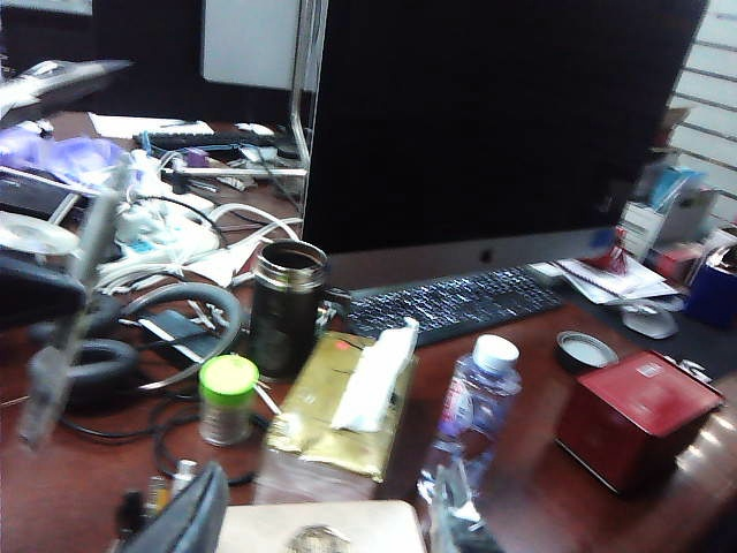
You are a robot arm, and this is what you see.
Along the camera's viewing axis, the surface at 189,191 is 1023 millimeters out.
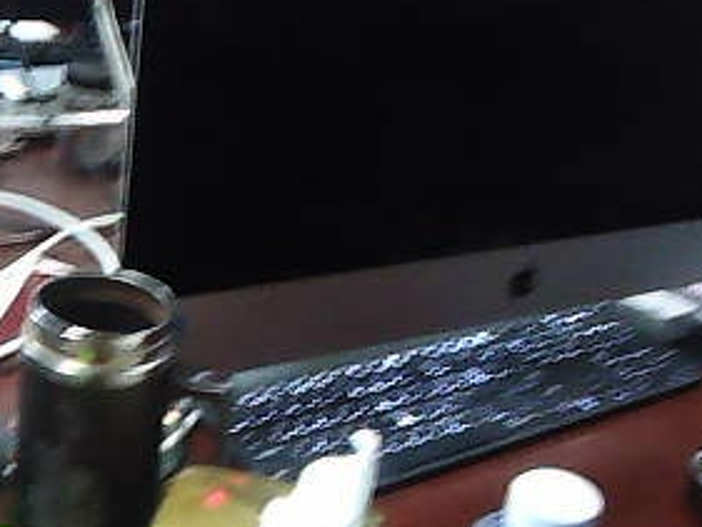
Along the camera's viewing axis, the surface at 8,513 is 629 millimeters out.
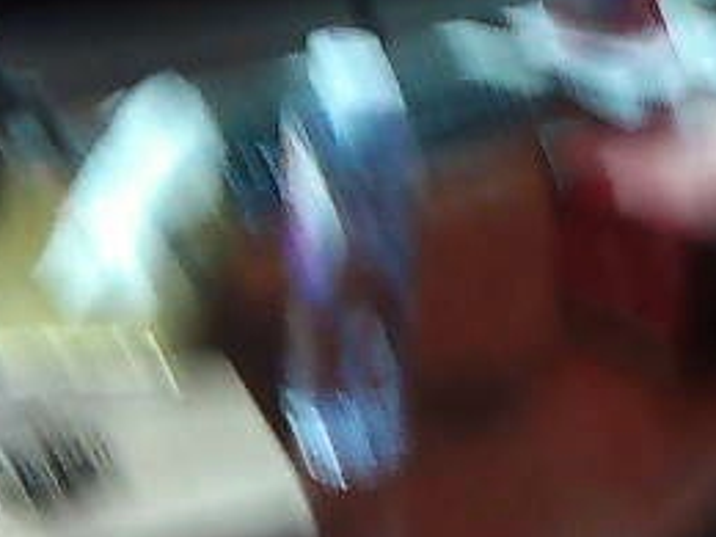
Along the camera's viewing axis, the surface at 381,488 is 613 millimeters out.
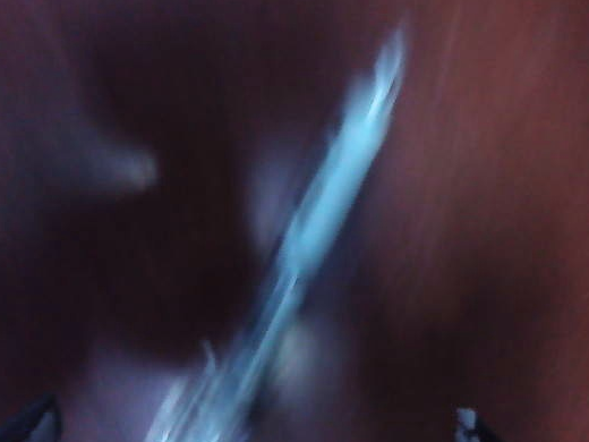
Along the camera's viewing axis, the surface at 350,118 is 128 millimeters out.
